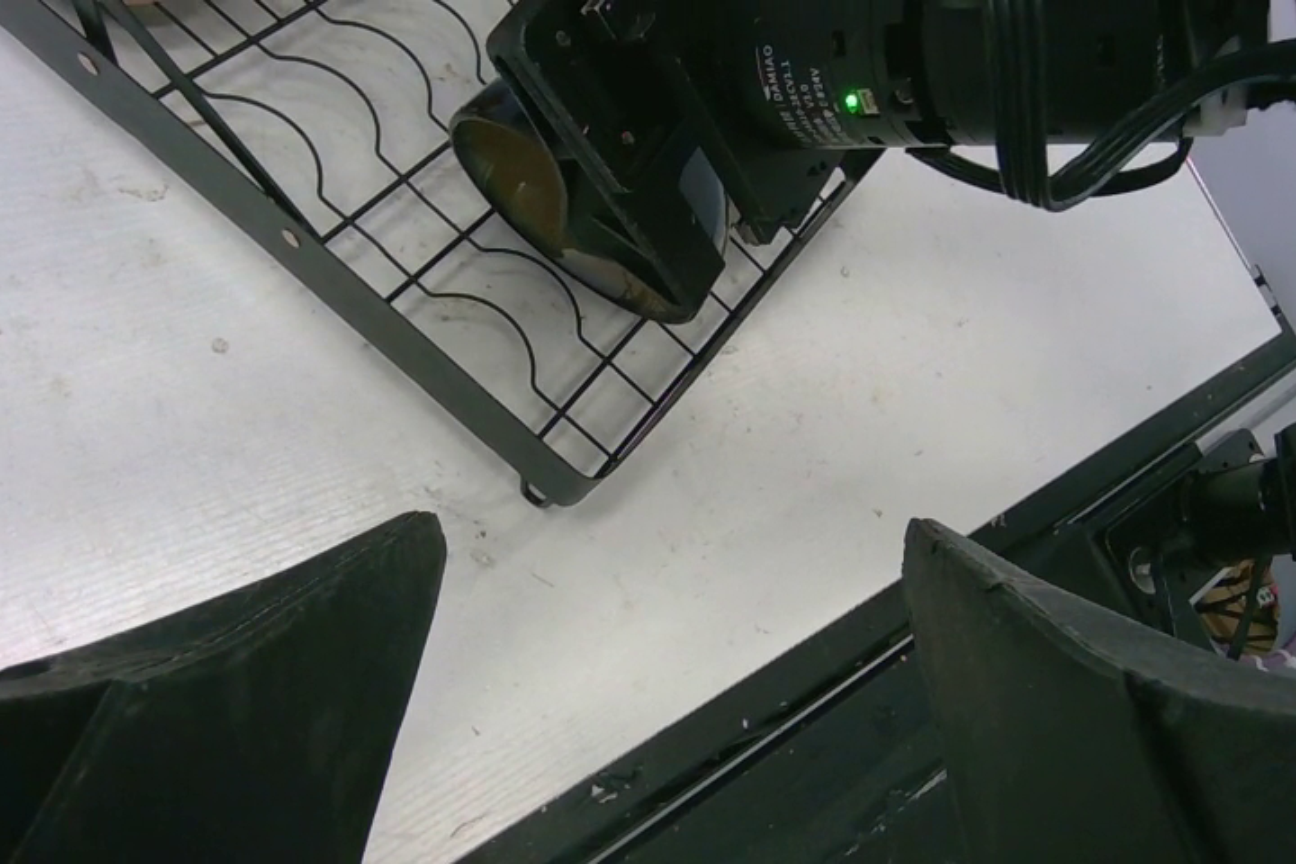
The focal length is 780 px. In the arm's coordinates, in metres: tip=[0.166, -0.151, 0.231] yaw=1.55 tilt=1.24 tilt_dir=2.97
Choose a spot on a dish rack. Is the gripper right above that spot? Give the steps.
Dish rack: at (290, 98)
Going straight down, the gripper lands at: (483, 623)
Error right in the image: about -0.117 m
Error up in the image: about 0.242 m
Image right, in the arm's axes = (cos(yaw), sin(yaw)) = (cos(1.55), sin(1.55)) = (0.021, 1.000)
Image up, in the arm's axes = (-sin(yaw), cos(yaw)) = (-1.000, 0.021)
Move = error right * image right + error up * image up = -0.117 * (0.021, 1.000) + 0.242 * (-1.000, 0.021) = (-0.244, -0.112) m
Goal = tip + move = (0.166, -0.151) + (-0.244, -0.112) = (-0.078, -0.263) m
Distance to move = sqrt((-0.244)^2 + (-0.112)^2) = 0.268 m
Lined up (within 0.02 m)? 0.268 >= 0.02, so no
